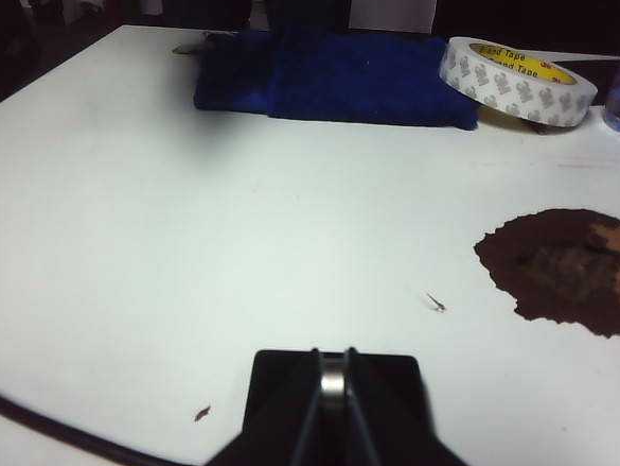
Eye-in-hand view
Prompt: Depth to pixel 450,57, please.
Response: I'd say 0.364 metres.

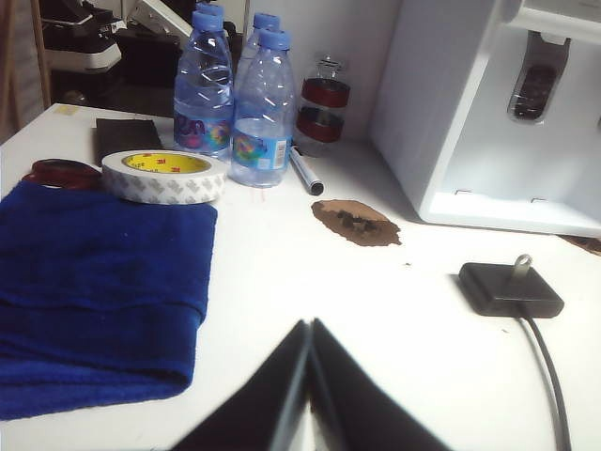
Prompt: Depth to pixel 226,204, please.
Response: I'd say 0.447 metres.

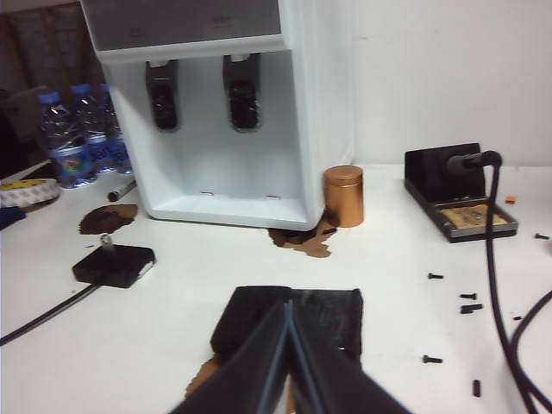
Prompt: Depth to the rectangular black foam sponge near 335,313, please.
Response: I'd say 0.288 metres.

